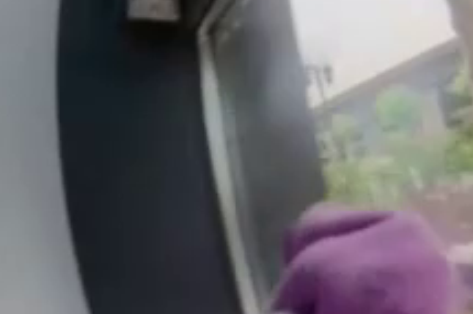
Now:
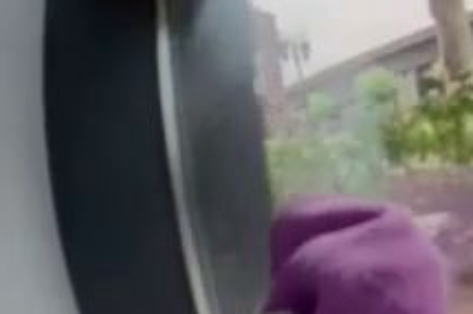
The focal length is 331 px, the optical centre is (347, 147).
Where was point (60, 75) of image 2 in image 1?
[82, 150]
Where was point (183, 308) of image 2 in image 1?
out of view
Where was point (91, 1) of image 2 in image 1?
[115, 50]
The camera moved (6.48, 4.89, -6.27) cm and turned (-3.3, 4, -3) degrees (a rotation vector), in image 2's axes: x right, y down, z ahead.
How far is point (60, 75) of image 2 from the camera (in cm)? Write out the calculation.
In image 1: (82, 150)
Lens distortion: too large to triangulate
Depth by eye ≈ 25.6 cm
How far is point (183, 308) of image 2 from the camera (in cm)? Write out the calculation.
In image 1: out of view, so can't triangulate
Depth by eye ≈ 31.5 cm
